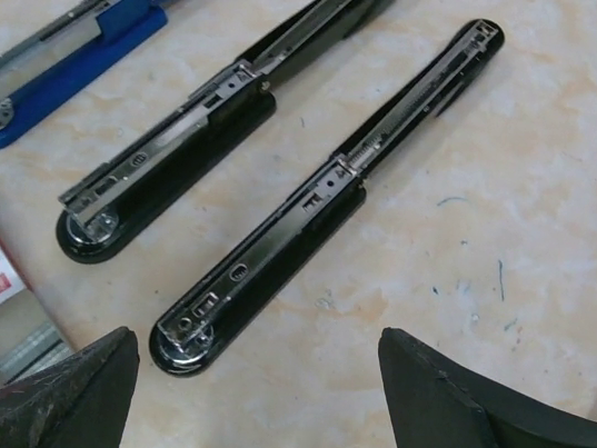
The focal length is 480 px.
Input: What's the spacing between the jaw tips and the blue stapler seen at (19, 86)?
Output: 24.4 centimetres
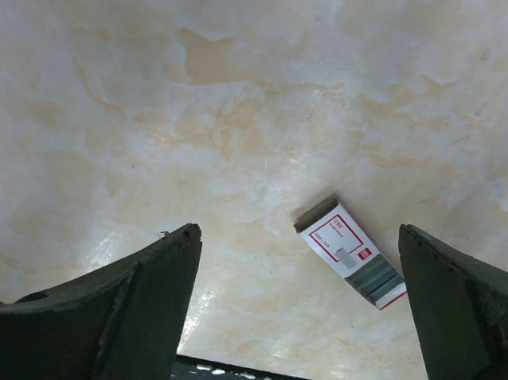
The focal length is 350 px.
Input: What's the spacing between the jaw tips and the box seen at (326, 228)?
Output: 10.4 centimetres
